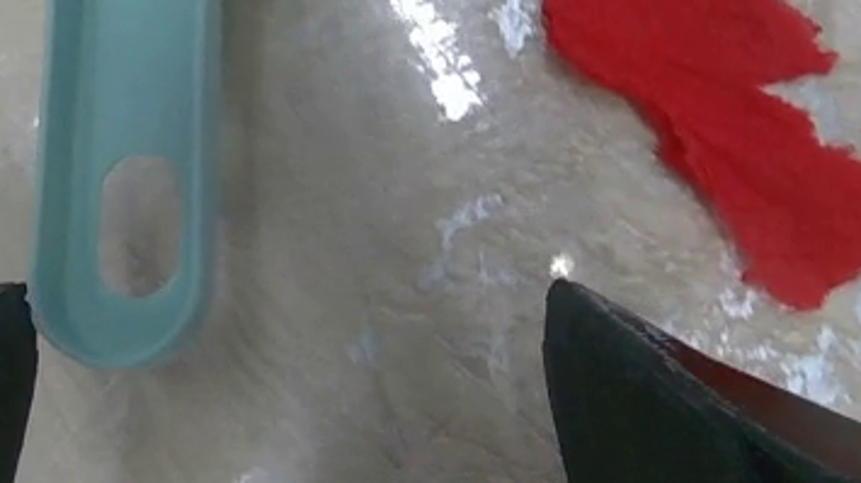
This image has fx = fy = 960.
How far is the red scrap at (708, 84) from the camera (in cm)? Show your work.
Real size ≈ 3.2 cm
Opposite edges: (656, 128), (797, 10)
Size in pixels = √((797 - 656)² + (128 - 10)²) = 184 px
Depth = focal length · real size / size in pixels = 960 · 3.2 / 184 = 16.7 cm
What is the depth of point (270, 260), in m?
0.182
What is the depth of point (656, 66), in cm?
17.0
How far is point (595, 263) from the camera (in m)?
0.172
